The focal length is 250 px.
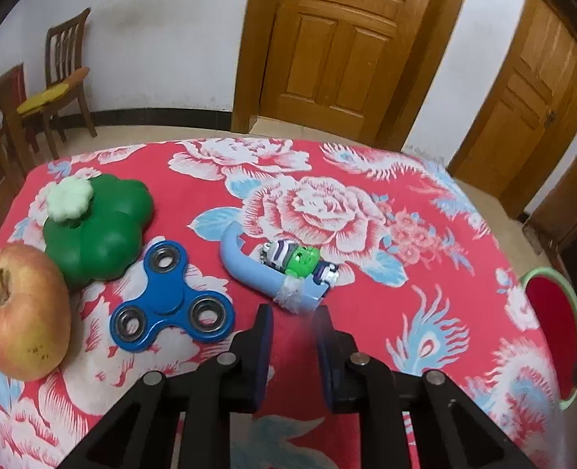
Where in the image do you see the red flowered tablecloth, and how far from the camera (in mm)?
(380,304), 147 mm

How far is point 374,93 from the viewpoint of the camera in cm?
125.4

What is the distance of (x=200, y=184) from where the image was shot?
0.636 feet

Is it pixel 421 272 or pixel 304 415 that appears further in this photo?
pixel 421 272

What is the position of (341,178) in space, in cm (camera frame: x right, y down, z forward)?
(5.0, -5.4, 23.0)

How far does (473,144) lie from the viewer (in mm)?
1143

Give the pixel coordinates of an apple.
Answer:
(17, 310)

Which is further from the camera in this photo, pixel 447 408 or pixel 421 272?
pixel 421 272

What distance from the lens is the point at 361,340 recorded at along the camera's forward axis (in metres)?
0.130

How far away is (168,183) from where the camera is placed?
0.190 m

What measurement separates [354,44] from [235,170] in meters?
1.389

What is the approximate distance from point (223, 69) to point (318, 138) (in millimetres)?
704

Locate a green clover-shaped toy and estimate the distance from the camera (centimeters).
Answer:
(98, 234), 11.8 centimeters

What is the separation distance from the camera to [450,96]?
3.180 ft

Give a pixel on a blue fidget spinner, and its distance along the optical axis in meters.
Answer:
(171, 298), 0.119 meters

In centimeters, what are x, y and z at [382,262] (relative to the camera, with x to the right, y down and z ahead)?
(6.8, 2.0, 17.1)

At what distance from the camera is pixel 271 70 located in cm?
127.0

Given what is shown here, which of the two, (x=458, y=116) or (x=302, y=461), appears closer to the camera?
(x=302, y=461)

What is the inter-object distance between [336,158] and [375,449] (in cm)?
25.3

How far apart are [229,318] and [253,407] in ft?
0.214

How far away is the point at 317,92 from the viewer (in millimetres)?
1340
